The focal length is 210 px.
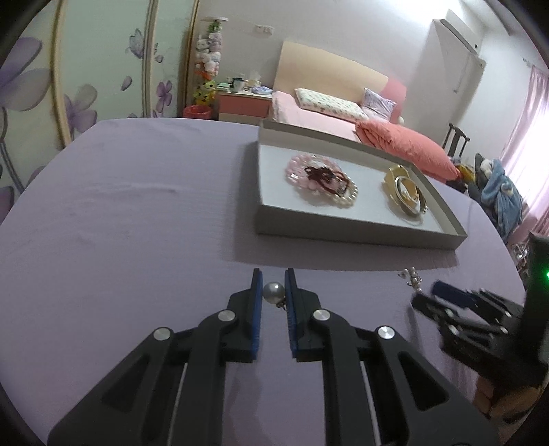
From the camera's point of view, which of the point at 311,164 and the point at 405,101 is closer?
the point at 311,164

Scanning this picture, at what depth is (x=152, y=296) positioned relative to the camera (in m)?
0.13

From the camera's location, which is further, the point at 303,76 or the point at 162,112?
the point at 303,76

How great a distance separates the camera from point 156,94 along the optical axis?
111.0 cm

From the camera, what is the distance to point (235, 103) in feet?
5.20

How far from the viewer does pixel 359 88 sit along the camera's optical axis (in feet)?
5.61

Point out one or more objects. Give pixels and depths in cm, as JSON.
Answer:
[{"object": "grey tray", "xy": [343, 231], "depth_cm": 19.0}, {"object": "pearl earring", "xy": [273, 293], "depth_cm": 10.9}, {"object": "coral pillow", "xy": [401, 147], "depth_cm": 100.4}]

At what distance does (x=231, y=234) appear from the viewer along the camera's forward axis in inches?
7.25

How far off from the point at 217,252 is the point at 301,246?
76 millimetres

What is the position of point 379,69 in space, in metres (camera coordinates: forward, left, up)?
(1.581, -1.127, 1.646)

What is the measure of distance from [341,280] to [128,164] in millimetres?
285

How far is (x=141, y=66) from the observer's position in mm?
812

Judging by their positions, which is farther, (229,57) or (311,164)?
(229,57)

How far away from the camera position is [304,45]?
1.42 m

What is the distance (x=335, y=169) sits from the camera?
0.874 ft

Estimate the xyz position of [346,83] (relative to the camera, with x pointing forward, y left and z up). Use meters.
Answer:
(1.679, -0.723, 1.406)

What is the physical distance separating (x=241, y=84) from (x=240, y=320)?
1.98m

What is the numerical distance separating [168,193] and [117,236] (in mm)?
73
